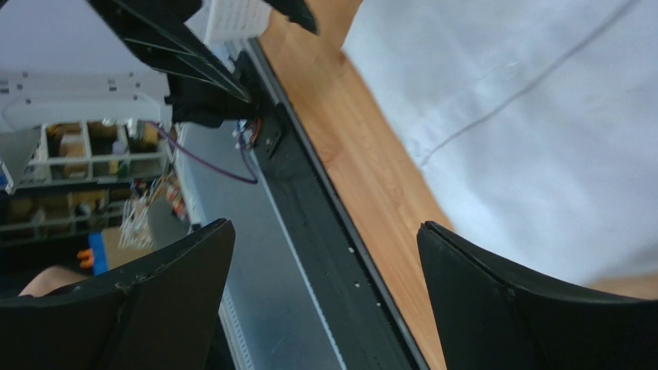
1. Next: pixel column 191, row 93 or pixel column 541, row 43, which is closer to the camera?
Pixel column 541, row 43.
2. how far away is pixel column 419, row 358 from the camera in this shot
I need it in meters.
0.361 m.
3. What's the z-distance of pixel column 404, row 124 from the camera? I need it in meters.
0.291 m.
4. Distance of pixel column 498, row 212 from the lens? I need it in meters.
0.235 m.
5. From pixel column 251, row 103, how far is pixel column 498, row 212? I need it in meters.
0.427 m.
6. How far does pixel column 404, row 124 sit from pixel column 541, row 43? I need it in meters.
0.109 m.
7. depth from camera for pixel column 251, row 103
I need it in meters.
0.552 m.
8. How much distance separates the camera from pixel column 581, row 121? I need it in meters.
0.213 m.
